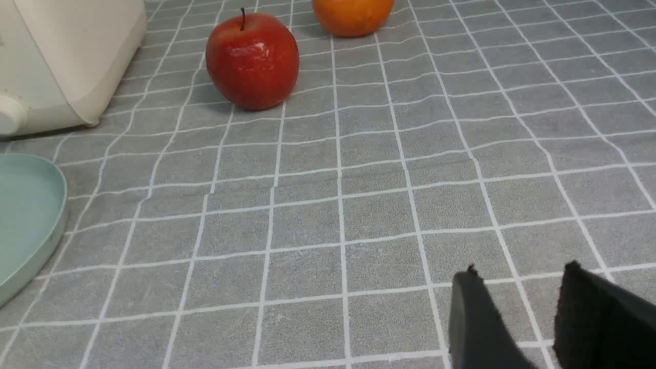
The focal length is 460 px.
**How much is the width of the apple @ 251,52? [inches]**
Roughly 3.2 inches.

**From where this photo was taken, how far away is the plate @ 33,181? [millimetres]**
Roughly 373 millimetres.

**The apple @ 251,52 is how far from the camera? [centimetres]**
Roughly 37.9 centimetres.

